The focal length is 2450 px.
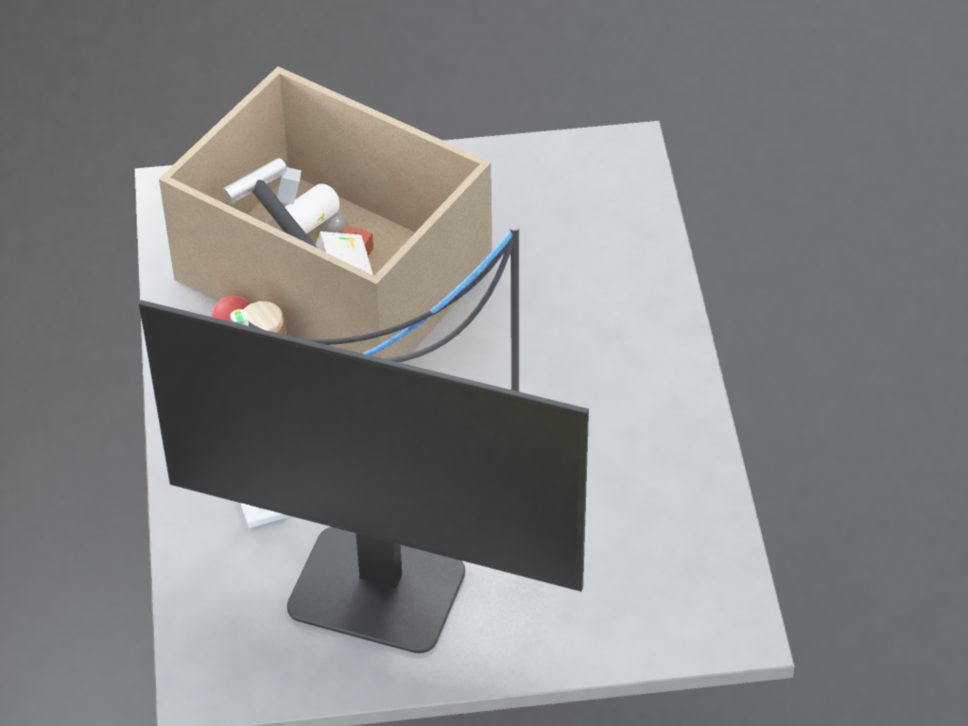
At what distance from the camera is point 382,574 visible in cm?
341.5

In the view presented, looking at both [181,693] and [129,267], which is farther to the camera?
[129,267]

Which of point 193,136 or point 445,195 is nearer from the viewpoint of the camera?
point 445,195

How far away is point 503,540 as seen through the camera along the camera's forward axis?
3247 mm

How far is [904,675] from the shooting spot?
4.292 metres

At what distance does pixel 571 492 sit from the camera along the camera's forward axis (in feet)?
10.254

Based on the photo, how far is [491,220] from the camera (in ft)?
12.417

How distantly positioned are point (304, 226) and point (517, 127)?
151.6cm

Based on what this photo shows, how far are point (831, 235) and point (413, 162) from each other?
1472 mm

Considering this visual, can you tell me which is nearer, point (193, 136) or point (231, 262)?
point (231, 262)

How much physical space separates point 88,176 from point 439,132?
74.6 centimetres

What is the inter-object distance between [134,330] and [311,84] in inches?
46.58

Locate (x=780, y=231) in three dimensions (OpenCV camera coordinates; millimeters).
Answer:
(607, -270, 5018)

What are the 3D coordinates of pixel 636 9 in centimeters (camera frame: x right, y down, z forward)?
(34.1, -79.0, 548.2)

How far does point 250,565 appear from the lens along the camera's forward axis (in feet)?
11.387

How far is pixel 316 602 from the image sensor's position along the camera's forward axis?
341.5 cm

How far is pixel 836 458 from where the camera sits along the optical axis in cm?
461.7
